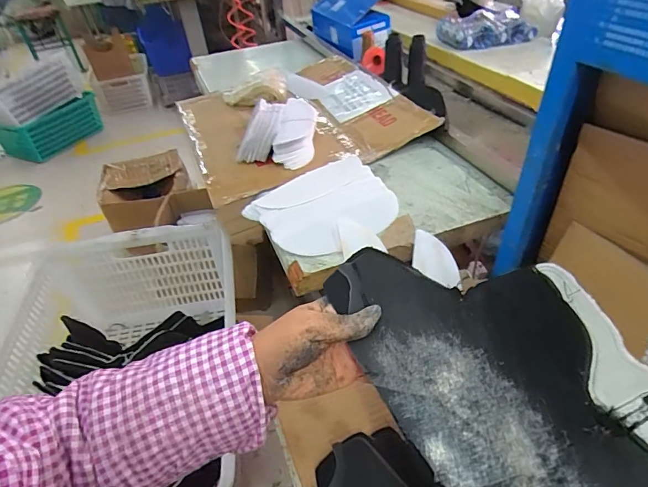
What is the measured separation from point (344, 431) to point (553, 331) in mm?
256

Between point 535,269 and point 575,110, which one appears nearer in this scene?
point 535,269

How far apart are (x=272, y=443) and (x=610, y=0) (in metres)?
1.108

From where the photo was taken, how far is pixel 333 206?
2.222ft

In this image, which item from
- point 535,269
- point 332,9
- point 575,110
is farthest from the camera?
point 332,9

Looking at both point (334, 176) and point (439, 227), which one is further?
point (334, 176)

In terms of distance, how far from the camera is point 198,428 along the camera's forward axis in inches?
12.73

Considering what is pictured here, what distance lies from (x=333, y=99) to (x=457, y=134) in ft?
1.105

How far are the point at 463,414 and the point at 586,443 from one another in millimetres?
73

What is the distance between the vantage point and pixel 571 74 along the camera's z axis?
41.5 centimetres

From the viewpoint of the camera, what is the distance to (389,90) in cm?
96.7

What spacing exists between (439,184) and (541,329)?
17.93 inches

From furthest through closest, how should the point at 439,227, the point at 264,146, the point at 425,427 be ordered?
the point at 264,146 > the point at 439,227 > the point at 425,427

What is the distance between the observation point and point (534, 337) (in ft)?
1.009

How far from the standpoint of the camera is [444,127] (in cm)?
81.1

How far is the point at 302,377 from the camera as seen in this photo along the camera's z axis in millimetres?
335

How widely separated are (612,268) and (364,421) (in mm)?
363

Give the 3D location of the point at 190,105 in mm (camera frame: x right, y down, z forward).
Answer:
(-358, -370, 1105)

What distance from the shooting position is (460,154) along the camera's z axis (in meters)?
0.812

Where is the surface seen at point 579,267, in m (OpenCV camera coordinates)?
(0.339, 0.032, 0.548)

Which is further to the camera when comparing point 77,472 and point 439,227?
point 439,227

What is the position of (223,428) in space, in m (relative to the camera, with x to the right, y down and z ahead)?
(-0.080, 0.148, 0.329)

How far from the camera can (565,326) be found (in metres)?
0.317
